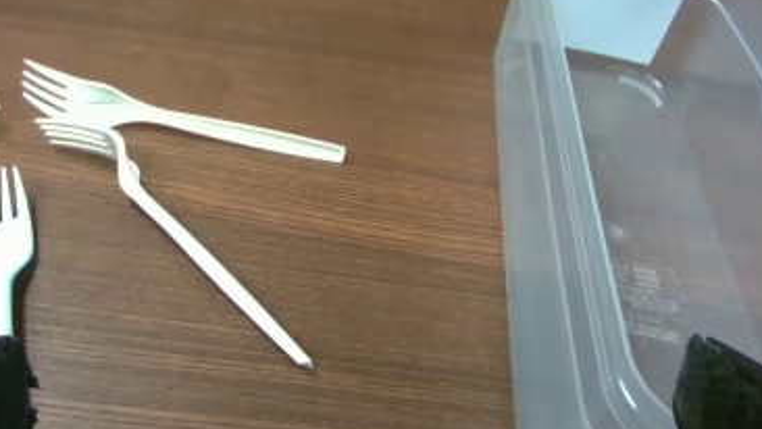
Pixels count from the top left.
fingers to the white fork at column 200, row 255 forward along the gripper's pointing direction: 15.9 cm
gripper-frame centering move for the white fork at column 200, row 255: left: 6.5 cm, then down: 9.8 cm
